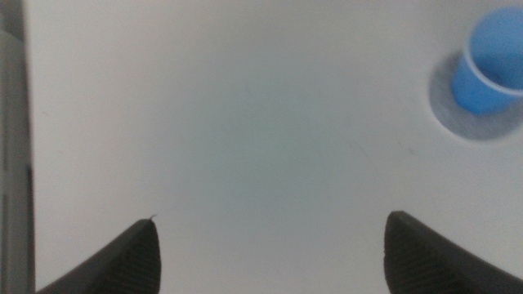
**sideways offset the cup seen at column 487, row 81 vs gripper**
right by 16.4 centimetres

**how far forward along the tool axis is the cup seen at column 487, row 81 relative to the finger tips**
17.3 centimetres

